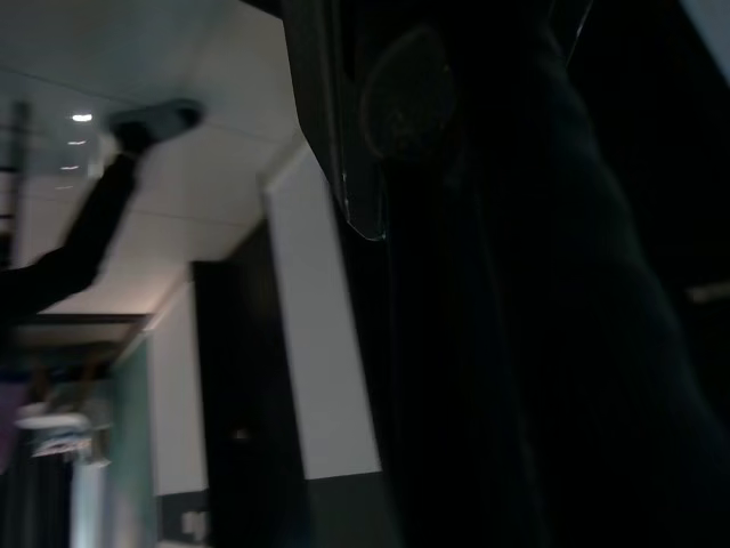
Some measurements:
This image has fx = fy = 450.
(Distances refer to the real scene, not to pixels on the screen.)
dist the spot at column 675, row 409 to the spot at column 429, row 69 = 6.3 cm
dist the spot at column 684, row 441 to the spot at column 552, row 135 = 4.2 cm
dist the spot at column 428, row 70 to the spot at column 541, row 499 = 6.9 cm
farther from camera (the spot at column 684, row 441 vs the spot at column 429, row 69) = The spot at column 429, row 69
